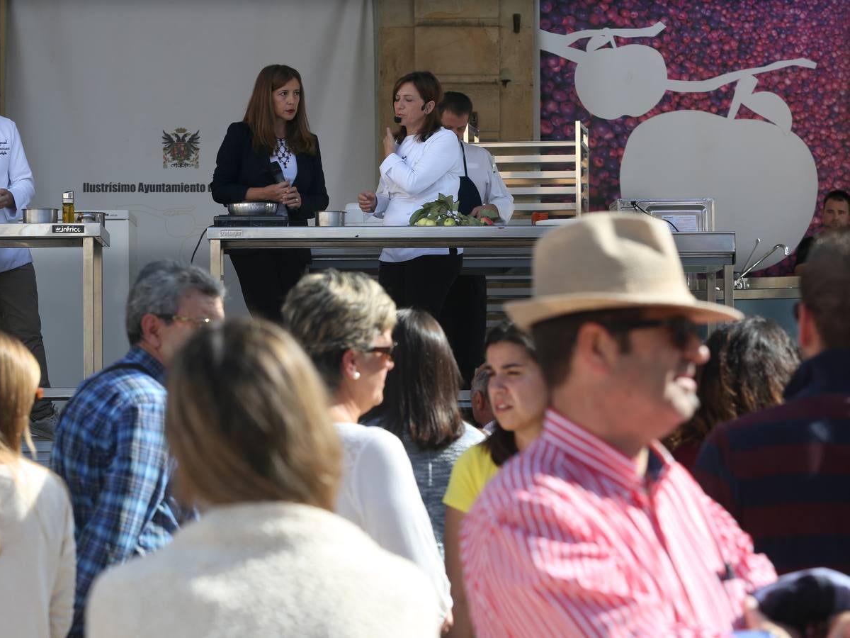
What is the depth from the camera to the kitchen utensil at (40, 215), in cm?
1114.8
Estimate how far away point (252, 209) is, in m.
11.109
